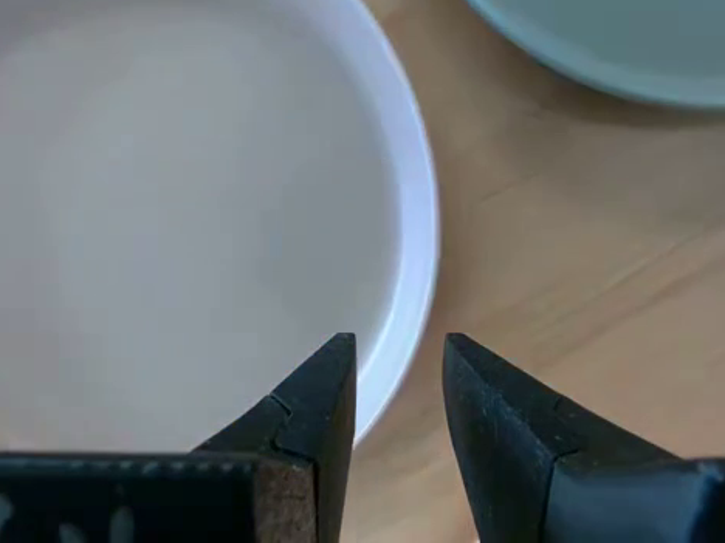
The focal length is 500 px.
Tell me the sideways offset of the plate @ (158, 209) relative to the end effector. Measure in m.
Probably 0.072m to the left.
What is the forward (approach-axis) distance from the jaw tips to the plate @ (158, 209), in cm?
5.4cm forward.
